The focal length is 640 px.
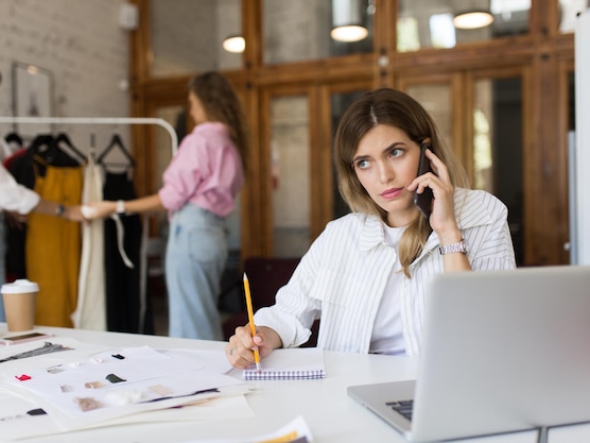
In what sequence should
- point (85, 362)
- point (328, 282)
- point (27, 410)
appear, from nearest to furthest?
point (27, 410) → point (85, 362) → point (328, 282)

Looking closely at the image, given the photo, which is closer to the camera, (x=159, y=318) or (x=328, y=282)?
(x=328, y=282)

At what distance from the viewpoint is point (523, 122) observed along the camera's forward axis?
432cm

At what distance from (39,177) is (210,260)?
1.12m

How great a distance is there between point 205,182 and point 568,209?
2.49m

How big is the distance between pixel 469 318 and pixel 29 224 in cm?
306

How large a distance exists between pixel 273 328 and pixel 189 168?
1682mm

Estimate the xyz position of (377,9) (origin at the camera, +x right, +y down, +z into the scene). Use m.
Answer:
(0.60, -1.54, 4.66)

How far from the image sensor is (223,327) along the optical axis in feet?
11.8

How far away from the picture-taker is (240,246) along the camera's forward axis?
5135 mm

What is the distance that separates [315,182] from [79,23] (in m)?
2.10

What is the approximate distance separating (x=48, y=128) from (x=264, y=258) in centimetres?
174

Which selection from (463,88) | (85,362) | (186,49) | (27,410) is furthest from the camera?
(186,49)

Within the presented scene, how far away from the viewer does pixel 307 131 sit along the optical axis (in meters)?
4.98

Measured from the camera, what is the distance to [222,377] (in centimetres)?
115

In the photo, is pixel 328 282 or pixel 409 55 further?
pixel 409 55

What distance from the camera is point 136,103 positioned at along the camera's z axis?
17.6 ft

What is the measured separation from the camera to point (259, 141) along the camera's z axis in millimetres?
5057

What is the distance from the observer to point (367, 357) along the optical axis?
1345 mm

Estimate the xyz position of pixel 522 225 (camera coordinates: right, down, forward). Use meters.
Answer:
(1.61, 0.03, 4.54)

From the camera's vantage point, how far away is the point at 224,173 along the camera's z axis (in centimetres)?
305

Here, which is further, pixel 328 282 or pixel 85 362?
pixel 328 282

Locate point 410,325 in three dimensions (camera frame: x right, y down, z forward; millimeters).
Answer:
(257, 233, 1437)
